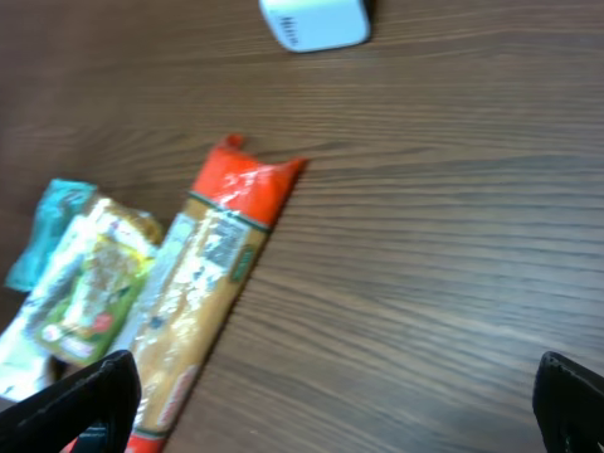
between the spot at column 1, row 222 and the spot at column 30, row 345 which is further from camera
the spot at column 1, row 222

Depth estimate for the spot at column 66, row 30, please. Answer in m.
0.625 metres

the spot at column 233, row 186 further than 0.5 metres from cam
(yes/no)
no

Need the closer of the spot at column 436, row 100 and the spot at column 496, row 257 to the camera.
the spot at column 496, row 257

